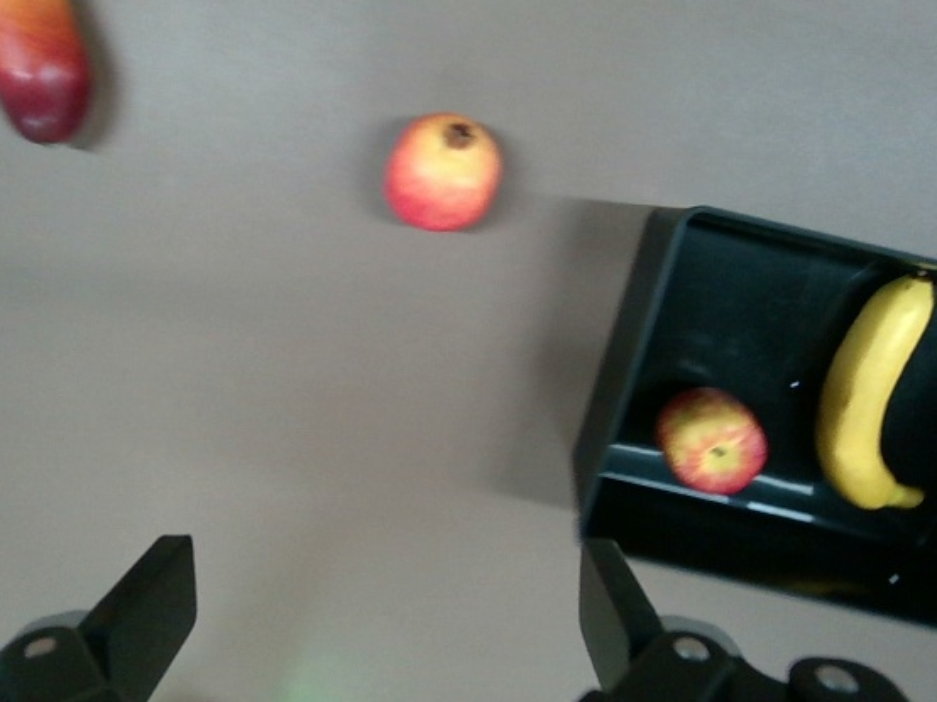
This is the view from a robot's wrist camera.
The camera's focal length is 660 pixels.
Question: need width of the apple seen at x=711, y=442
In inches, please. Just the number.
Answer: 3.1

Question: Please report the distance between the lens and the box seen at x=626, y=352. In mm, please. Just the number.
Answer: 440

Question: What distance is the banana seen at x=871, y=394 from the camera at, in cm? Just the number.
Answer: 46.8

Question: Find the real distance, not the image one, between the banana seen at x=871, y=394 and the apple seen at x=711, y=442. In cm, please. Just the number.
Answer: 12.6

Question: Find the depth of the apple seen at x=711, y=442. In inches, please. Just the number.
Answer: 18.1

